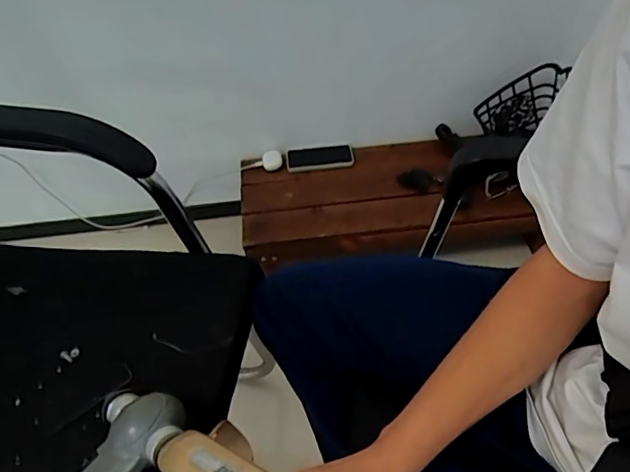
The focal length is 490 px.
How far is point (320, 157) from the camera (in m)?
1.231
